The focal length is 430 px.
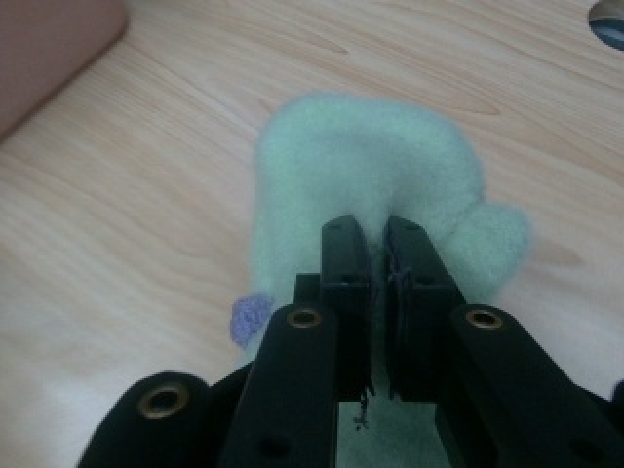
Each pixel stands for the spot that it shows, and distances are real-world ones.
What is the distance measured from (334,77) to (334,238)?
0.183 meters

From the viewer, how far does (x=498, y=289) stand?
192 mm

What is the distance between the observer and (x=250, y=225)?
218 millimetres

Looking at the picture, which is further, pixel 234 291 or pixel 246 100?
pixel 246 100

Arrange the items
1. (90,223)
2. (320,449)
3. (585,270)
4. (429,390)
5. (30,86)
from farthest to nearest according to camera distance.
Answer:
(30,86) > (90,223) > (585,270) > (429,390) > (320,449)

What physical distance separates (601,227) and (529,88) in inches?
3.54

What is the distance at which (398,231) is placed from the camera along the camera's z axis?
4.11 inches

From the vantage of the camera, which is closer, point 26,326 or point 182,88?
point 26,326

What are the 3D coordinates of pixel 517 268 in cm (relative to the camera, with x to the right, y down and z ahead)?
(9.7, 1.6, 19.5)

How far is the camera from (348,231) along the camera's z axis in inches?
4.03

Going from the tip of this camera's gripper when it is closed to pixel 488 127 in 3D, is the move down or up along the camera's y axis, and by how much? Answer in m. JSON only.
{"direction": "up", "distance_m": 0.065}

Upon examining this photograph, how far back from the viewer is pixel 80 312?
0.208 m

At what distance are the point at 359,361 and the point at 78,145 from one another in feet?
0.769

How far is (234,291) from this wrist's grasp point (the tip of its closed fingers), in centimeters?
10.7

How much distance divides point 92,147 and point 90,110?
0.092 feet

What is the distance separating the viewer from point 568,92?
0.234 metres

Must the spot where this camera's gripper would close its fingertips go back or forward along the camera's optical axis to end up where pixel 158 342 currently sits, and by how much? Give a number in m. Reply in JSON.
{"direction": "forward", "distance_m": 0.086}

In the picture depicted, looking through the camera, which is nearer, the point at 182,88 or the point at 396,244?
the point at 396,244

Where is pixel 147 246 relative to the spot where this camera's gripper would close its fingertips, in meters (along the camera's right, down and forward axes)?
(-0.097, 0.000, 0.107)

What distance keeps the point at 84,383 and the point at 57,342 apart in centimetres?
2.5

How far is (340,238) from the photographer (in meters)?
0.097

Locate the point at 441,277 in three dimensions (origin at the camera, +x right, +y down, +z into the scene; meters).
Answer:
(0.025, 0.008, 0.081)

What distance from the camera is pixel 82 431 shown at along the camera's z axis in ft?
0.610

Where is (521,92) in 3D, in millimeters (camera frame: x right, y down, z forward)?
(120, -81, 237)

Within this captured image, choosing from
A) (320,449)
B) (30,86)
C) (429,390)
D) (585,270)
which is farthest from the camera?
(30,86)

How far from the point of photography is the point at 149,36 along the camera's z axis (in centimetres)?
28.0

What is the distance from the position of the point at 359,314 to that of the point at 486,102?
20.2 centimetres
